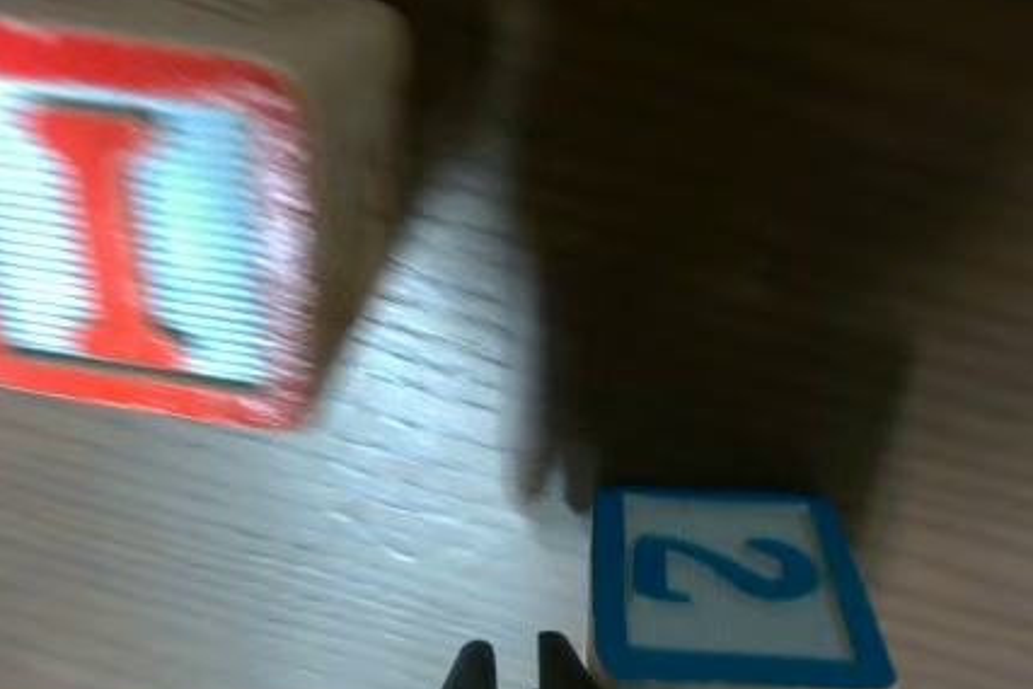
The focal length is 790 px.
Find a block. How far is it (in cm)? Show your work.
Pixel: (739, 656)
Edge pixels: (590, 666), (892, 673)
Size in the image = √((892 − 590)² + (673 − 666)²) = 302 px
Real size ≈ 3.1 cm
Depth = focal length × real size ÷ size in the image = 790 × 3.1 ÷ 302 = 8.1 cm
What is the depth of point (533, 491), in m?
0.10
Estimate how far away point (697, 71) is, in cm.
7.3
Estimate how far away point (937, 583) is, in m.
0.10
